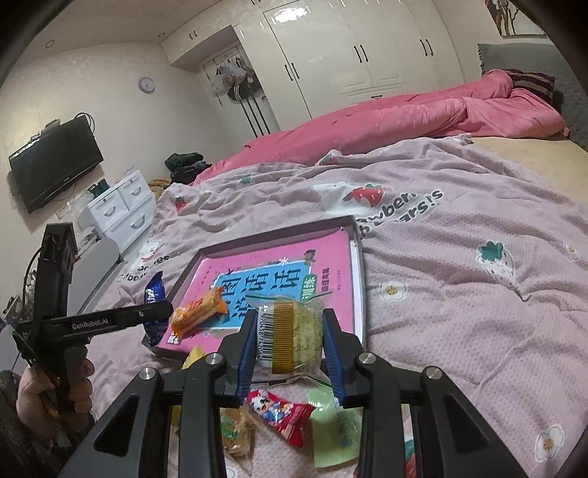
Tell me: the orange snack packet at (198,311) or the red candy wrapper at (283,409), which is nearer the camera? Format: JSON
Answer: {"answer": "red candy wrapper"}
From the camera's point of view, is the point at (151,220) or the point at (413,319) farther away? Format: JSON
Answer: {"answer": "point at (151,220)"}
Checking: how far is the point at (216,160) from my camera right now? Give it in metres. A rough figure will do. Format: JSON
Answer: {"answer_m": 2.79}
